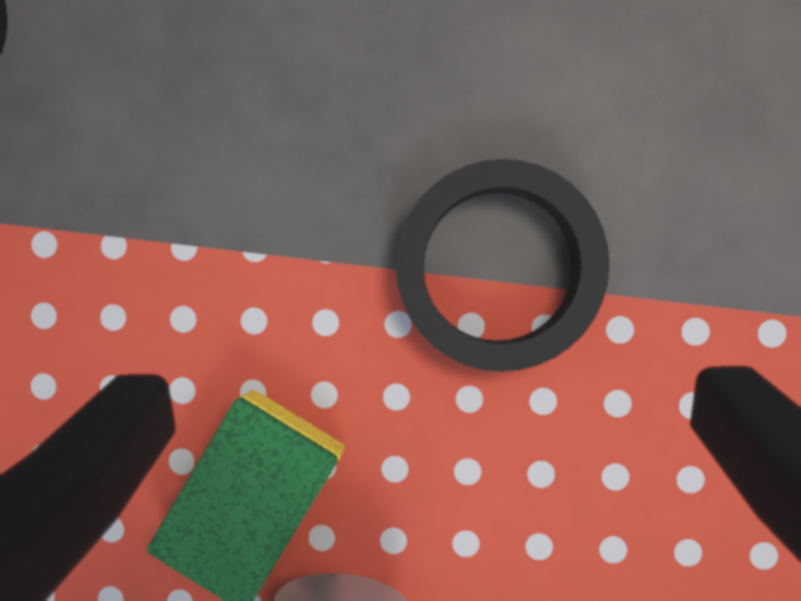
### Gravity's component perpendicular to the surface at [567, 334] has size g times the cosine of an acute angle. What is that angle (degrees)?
0

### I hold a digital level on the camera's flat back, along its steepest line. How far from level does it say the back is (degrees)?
3

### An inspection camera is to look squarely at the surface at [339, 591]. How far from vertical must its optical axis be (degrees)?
90

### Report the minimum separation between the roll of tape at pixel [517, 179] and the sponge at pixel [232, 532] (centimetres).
7.2

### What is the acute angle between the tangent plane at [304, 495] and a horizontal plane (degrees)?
0

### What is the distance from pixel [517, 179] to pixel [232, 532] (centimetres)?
22.1

